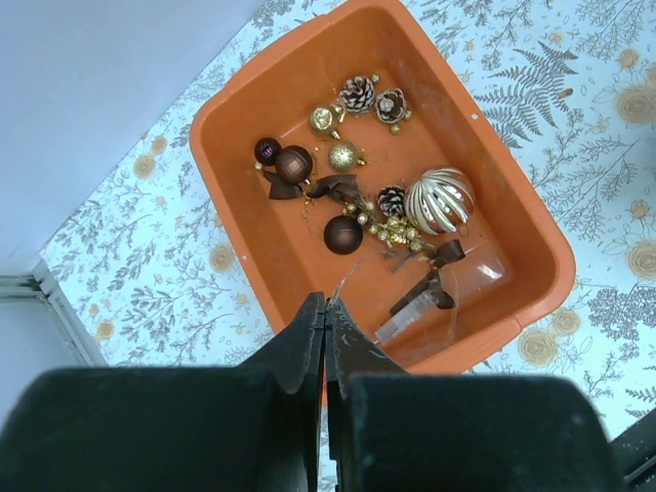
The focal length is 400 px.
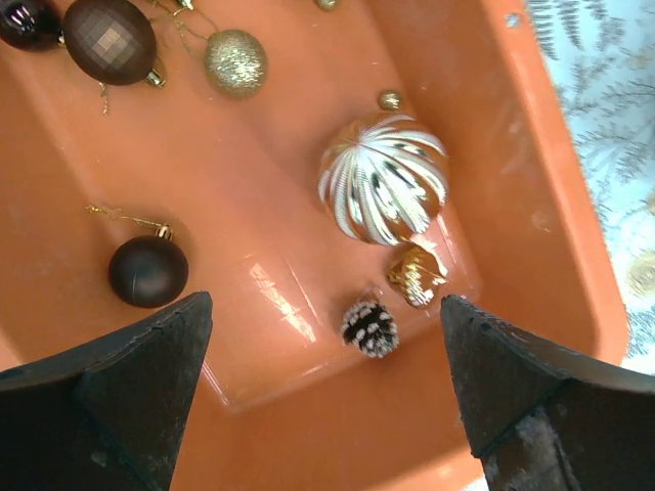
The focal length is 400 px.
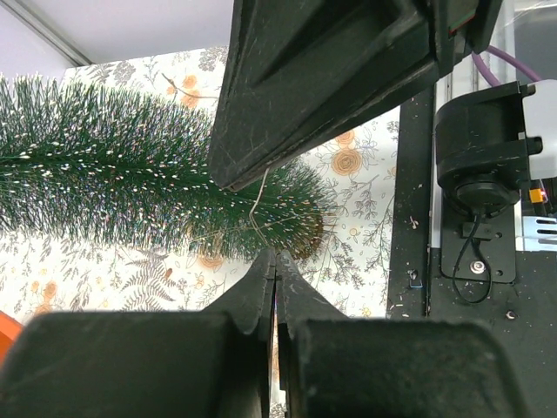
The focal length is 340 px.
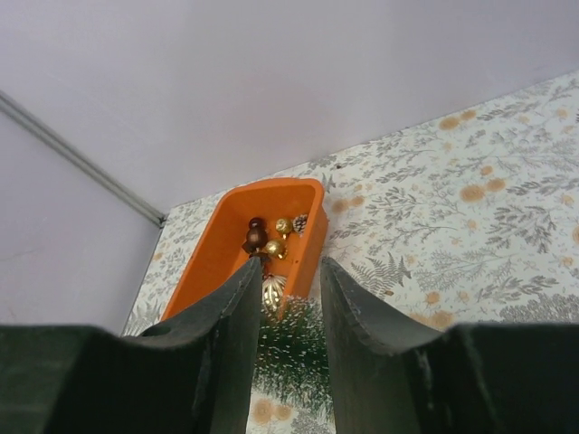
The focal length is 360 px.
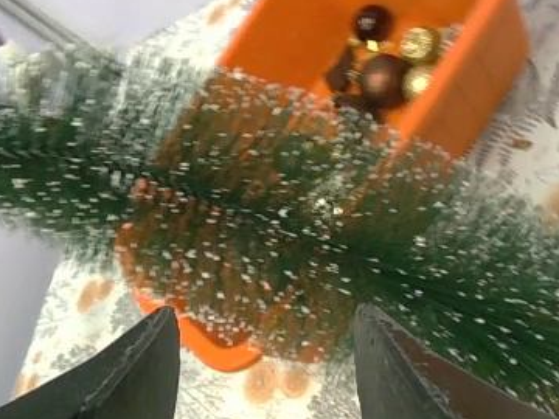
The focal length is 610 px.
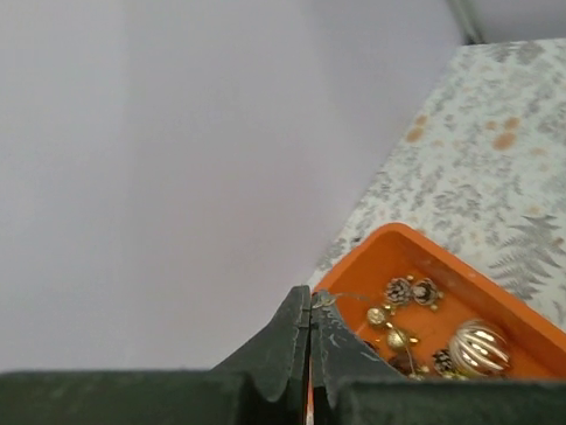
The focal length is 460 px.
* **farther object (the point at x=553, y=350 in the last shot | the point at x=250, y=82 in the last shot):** The point at x=250, y=82 in the last shot
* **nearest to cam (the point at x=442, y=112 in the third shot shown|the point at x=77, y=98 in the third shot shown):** The point at x=77, y=98 in the third shot shown
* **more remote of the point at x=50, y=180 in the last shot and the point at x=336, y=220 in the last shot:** The point at x=336, y=220 in the last shot
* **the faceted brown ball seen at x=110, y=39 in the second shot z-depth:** 214 millimetres
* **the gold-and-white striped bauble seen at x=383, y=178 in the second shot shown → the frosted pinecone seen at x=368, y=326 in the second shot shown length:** 103 millimetres
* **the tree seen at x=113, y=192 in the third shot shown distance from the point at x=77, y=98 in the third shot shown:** 48 millimetres
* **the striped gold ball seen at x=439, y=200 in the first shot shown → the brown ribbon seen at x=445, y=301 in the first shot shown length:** 121 millimetres
